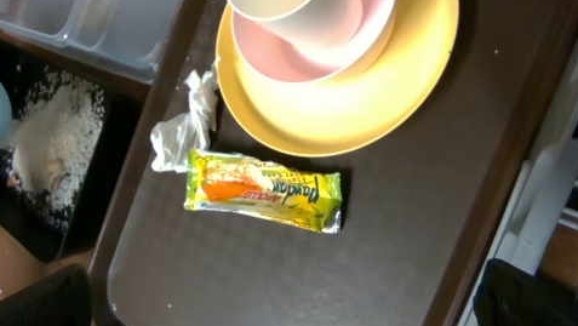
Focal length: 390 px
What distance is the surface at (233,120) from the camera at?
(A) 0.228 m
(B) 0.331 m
B
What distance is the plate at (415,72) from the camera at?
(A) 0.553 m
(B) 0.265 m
B
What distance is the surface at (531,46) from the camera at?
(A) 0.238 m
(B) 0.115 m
A
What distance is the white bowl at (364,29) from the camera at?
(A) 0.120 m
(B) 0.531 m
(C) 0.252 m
C
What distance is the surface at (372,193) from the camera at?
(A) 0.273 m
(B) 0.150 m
A
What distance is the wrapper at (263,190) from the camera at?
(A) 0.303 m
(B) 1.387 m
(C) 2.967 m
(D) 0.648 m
A
